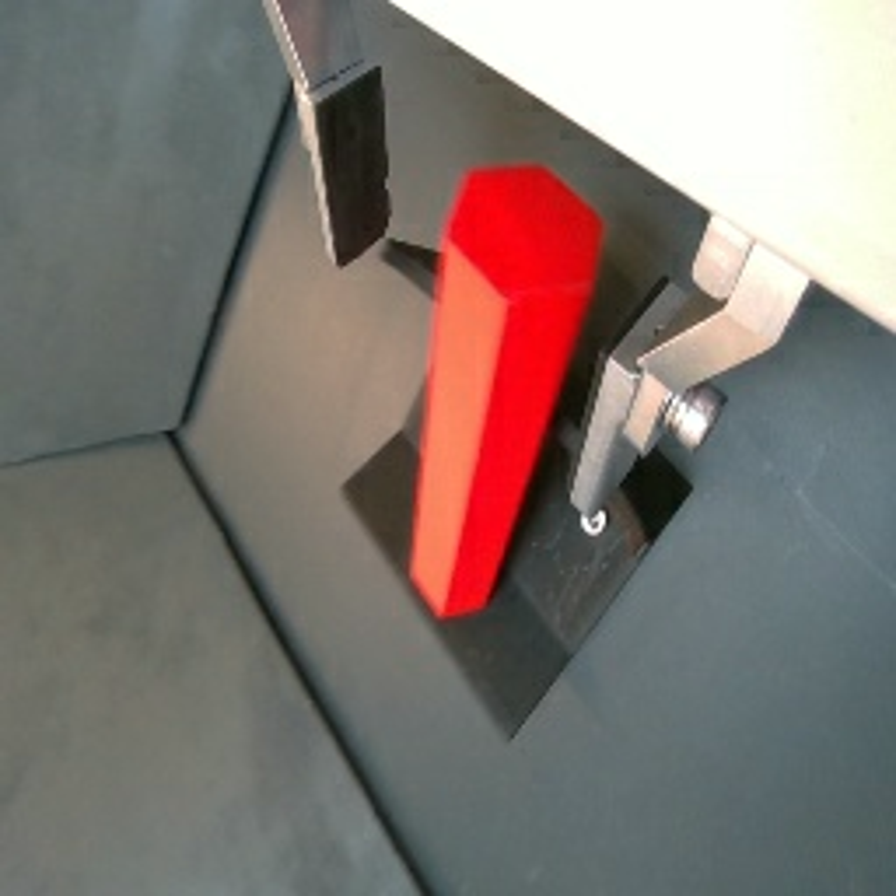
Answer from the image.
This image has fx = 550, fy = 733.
Q1. Set the gripper width for the bar: how wide is it?
A1. approximately 1.4 in

Q2. Please compute the straight-line distance between the dark fixture at pixel column 526, row 603 and the bar at pixel column 495, row 386.
A2. approximately 5.2 in

Q3. Depth comparison between the dark fixture and the bar: which is farther?
A3. the dark fixture

